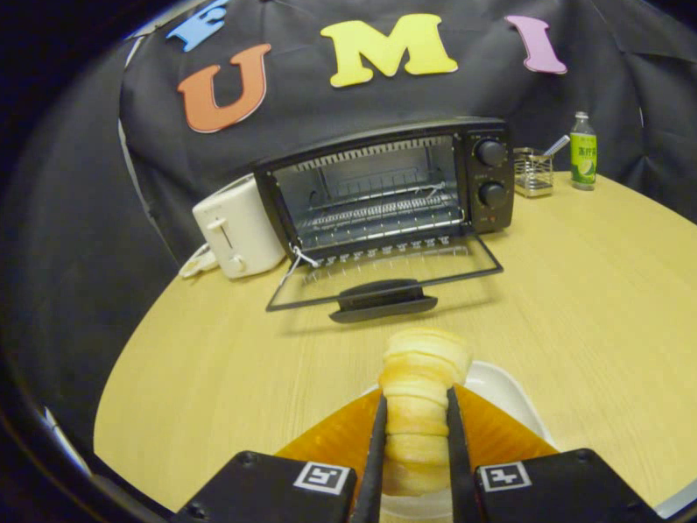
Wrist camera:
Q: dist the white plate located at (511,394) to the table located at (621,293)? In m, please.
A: ~0.192 m.
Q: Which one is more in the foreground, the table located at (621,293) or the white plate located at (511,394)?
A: The white plate.
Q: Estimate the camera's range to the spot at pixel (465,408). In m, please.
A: ~0.104 m.
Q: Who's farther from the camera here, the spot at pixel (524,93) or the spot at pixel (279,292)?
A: The spot at pixel (524,93).
